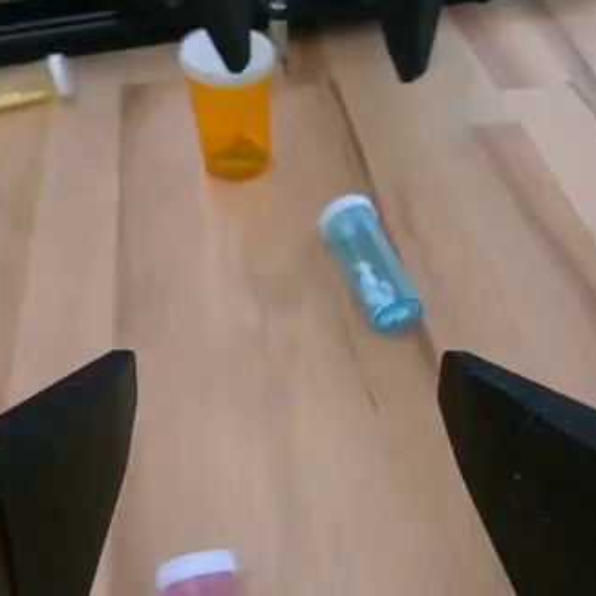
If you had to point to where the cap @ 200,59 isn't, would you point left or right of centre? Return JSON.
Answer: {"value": "right"}
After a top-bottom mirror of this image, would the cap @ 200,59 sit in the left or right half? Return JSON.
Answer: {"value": "left"}
